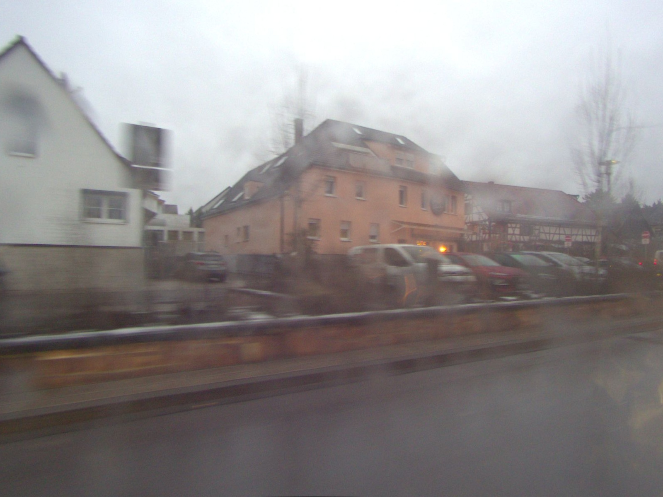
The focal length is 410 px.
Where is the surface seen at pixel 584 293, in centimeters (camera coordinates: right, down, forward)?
(570, 99, 944)

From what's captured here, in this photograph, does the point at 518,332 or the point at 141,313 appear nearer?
the point at 141,313

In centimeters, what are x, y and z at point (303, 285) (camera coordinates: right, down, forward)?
(-46, 58, 653)

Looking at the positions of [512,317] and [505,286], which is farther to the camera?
[505,286]

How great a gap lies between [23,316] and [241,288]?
6367mm

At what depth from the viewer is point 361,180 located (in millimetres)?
27064

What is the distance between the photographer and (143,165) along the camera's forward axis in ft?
20.2

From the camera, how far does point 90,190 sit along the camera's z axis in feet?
54.3

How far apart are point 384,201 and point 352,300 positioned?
865 inches

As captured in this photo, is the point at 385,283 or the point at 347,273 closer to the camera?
the point at 347,273

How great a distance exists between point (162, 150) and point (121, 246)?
12369mm

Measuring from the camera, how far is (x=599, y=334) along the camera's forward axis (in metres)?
8.08

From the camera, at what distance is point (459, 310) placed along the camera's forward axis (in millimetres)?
6986

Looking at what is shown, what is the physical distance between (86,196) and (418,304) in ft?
50.6

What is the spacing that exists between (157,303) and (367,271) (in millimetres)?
3810

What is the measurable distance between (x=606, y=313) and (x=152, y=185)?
32.9 feet

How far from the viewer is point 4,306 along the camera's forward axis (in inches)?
168

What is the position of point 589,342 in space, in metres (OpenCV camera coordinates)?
(4.39, 1.54, 7.12)

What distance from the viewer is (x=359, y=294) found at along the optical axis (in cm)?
689

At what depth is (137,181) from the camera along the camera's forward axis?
6170mm

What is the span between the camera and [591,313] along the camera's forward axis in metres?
9.29

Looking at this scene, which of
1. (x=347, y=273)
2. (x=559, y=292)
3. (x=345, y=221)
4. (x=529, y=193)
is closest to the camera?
(x=347, y=273)

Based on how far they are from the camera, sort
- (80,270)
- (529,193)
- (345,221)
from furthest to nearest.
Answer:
(529,193) > (345,221) > (80,270)
